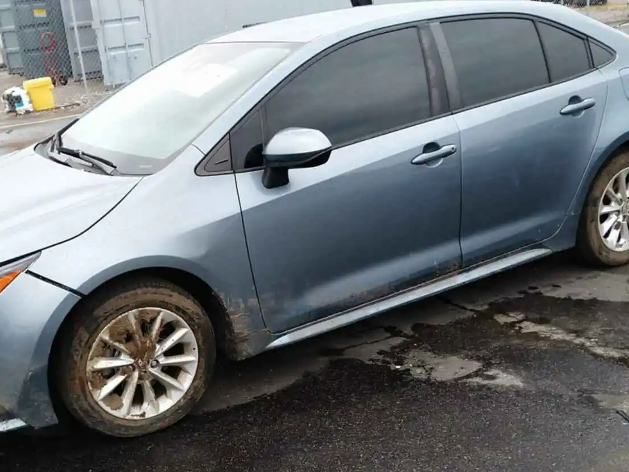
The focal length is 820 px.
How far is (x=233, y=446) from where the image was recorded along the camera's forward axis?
11.3ft

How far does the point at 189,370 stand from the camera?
3.58m

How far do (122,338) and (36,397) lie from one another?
42 centimetres

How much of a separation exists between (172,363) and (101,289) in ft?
1.58

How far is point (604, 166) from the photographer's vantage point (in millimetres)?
5013

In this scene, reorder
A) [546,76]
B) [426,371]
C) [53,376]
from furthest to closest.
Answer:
[546,76] → [426,371] → [53,376]

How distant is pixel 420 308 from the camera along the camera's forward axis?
4860mm

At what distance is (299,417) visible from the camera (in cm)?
366

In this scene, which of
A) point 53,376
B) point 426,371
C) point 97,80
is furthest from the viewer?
point 97,80

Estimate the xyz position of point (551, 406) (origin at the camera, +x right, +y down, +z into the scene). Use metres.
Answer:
(1.03, 0.75, 3.65)

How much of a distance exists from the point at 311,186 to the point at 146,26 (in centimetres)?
1479

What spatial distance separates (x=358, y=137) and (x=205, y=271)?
3.46ft

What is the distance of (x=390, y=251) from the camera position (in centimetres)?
411

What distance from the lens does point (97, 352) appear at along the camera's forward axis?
3.31m

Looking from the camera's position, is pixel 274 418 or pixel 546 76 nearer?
pixel 274 418

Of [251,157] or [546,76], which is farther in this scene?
[546,76]

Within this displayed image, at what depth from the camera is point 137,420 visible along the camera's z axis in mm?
3461

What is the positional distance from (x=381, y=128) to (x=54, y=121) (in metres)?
12.0

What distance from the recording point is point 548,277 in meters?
5.22

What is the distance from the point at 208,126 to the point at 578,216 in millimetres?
2392

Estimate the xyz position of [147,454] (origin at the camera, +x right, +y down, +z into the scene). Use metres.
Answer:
(-0.71, 0.92, 3.39)

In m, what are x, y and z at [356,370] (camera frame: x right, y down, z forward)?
(0.21, 0.67, 4.09)

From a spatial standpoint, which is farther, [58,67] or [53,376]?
[58,67]
